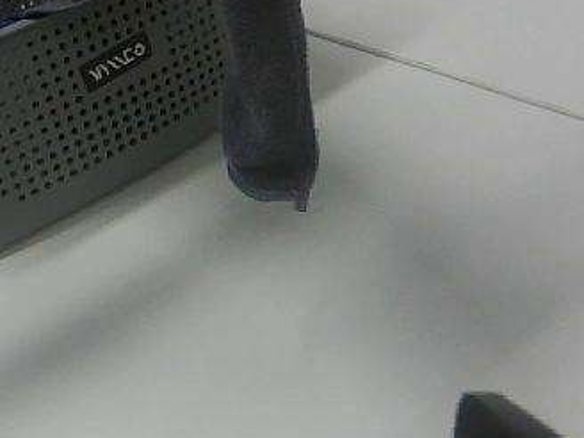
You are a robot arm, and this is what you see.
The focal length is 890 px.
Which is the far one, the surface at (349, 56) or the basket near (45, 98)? The surface at (349, 56)
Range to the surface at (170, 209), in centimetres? 61.8 cm
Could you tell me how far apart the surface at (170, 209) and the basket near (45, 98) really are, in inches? 4.6 in
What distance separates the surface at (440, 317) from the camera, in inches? 19.9 in
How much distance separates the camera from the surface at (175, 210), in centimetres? 61.5 cm
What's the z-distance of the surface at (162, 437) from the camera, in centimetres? 46.0 cm
